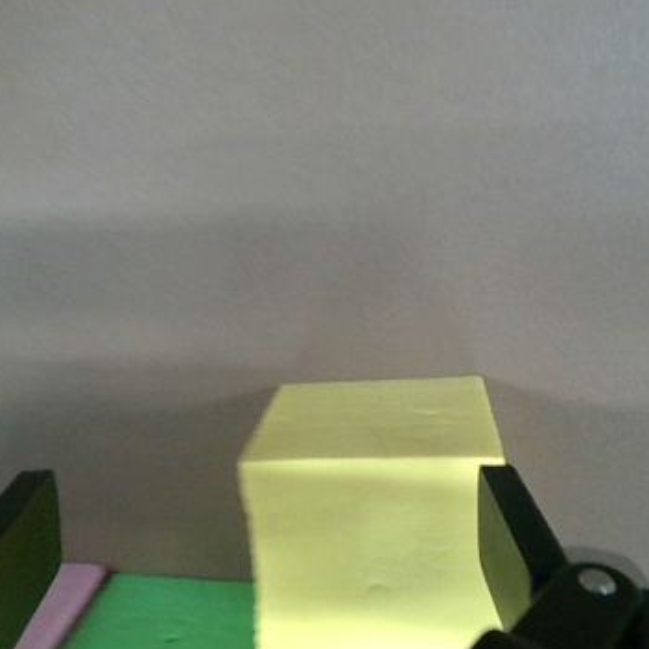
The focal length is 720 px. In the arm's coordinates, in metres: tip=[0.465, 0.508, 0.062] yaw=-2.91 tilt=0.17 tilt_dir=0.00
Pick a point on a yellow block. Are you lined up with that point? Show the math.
Yellow block: pixel (358, 474)
Going straight down, the gripper lands at: (269, 480)
Error right in the picture ≈ 0.021 m
Error up in the picture ≈ 0.003 m
Picture right, in the arm's axes = (cos(yaw), sin(yaw)) = (cos(-2.91), sin(-2.91)) = (-0.973, -0.230)
Picture up, in the arm's axes = (-sin(yaw), cos(yaw)) = (0.230, -0.973)
Move = error right * picture right + error up * picture up = 0.021 * (-0.973, -0.230) + 0.003 * (0.230, -0.973) = (-0.020, -0.008) m
New position = tip + move = (0.465, 0.508) + (-0.020, -0.008) = (0.445, 0.500) m
Length of the move = sqrt((-0.020)^2 + (-0.008)^2) = 0.022 m
Lined up (within 0.02 m)? 0.022 >= 0.02, so no
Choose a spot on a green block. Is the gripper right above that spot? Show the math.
Green block: pixel (146, 618)
Going straight down, the gripper lands at: (269, 480)
Error right in the picture ≈ -0.048 m
Error up in the picture ≈ -0.066 m
Picture right, in the arm's axes = (cos(yaw), sin(yaw)) = (cos(-2.91), sin(-2.91)) = (-0.973, -0.230)
Picture up, in the arm's axes = (-sin(yaw), cos(yaw)) = (0.230, -0.973)
Move = error right * picture right + error up * picture up = -0.048 * (-0.973, -0.230) + (-0.066) * (0.230, -0.973) = (0.032, 0.075) m
New position = tip + move = (0.465, 0.508) + (0.032, 0.075) = (0.497, 0.583) m
Length of the move = sqrt(0.032^2 + 0.075^2) = 0.082 m
Lined up (within 0.02 m)? 0.082 >= 0.02, so no
